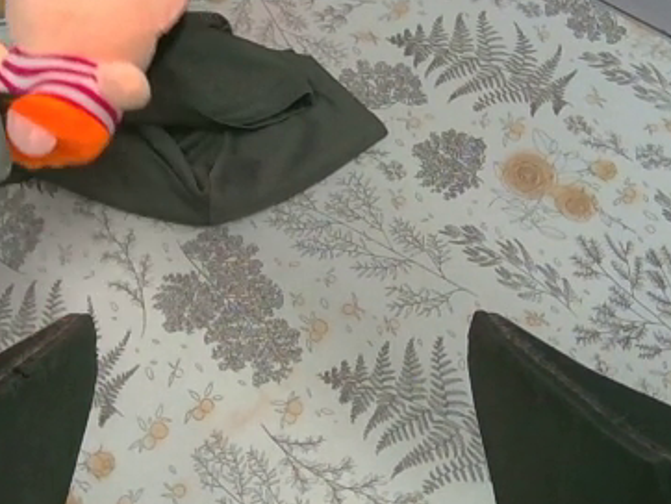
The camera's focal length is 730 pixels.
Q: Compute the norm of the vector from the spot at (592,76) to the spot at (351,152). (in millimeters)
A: 210 mm
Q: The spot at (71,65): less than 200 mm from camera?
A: no
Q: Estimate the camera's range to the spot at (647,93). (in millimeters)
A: 596 mm
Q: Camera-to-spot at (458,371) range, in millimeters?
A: 506 mm
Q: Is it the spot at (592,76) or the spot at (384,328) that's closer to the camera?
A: the spot at (384,328)
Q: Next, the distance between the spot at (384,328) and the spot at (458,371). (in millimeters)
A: 58 mm
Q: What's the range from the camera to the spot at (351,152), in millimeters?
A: 576 mm
